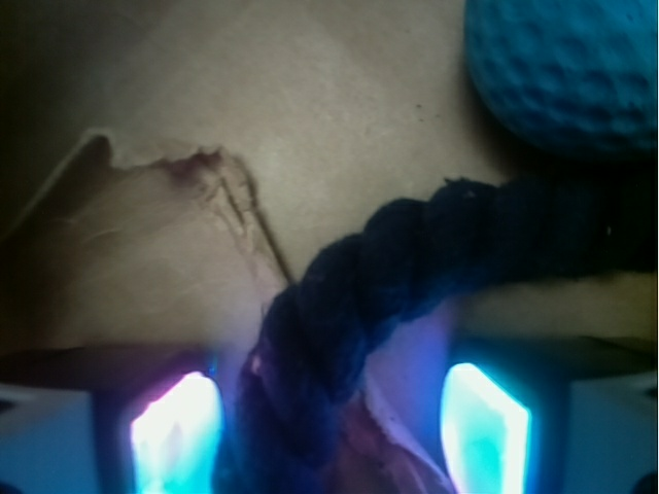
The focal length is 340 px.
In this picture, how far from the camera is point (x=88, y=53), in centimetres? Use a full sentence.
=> Point (x=88, y=53) is at a depth of 6.0 cm.
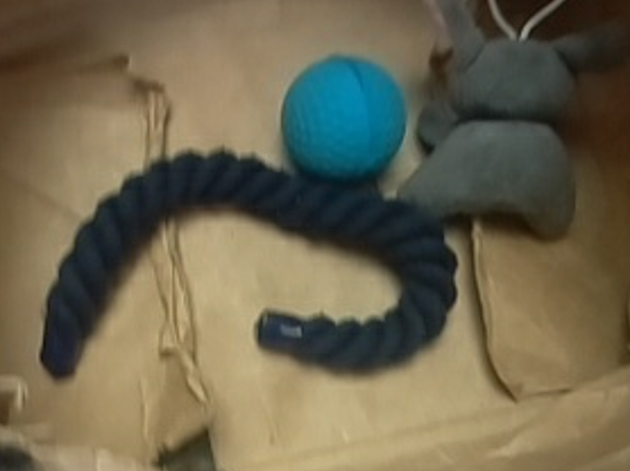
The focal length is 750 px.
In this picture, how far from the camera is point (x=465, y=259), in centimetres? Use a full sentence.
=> Point (x=465, y=259) is at a depth of 27.2 cm.
